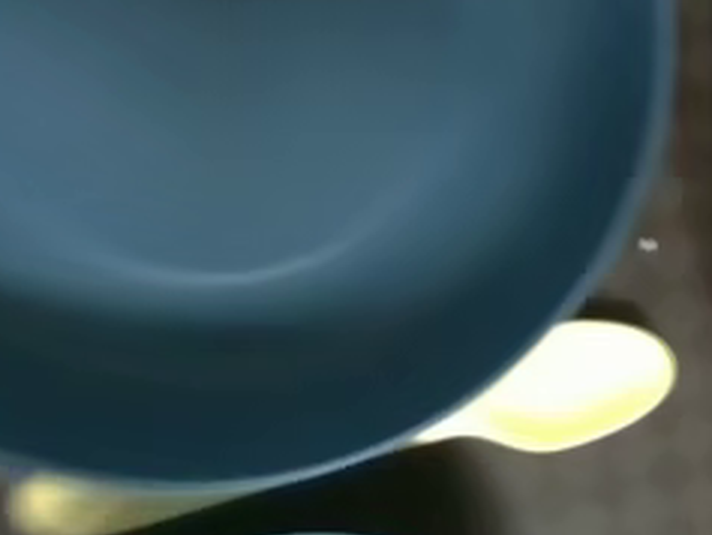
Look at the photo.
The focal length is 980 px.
### Point (223, 377) and point (124, 4): distance?
[A] 6.0 inches
[B] 9.9 inches
[C] 3.6 inches
C

### Where along the depth axis is point (313, 241), counting from the camera?
[A] 19.6 inches
[B] 10.1 inches
B

### How far off is point (455, 473) from whoever took this picture?
[A] 19.2 inches
[B] 10.2 inches
[C] 36.1 inches
B

### What's the spatial distance between point (229, 106) and point (52, 533)?
[A] 7.3 inches
[B] 2.6 inches
[C] 4.3 inches
C

### Need depth of point (124, 4) from the camera.
[A] 30.6 inches
[B] 14.5 inches
[C] 21.1 inches
[D] 10.0 inches
D

### From this vantage point, how far off is point (223, 377)?
[A] 9.3 inches
[B] 2.4 inches
[C] 3.8 inches
[D] 5.9 inches
A

### Find the distance between point (346, 359) and the camera.
[A] 9.3 inches
[B] 5.4 inches
[C] 16.0 inches
[D] 3.2 inches
A

### Please tell me the depth of point (229, 106) as seen from the camera.
[A] 5.0 inches
[B] 20.1 inches
[C] 10.0 inches
C

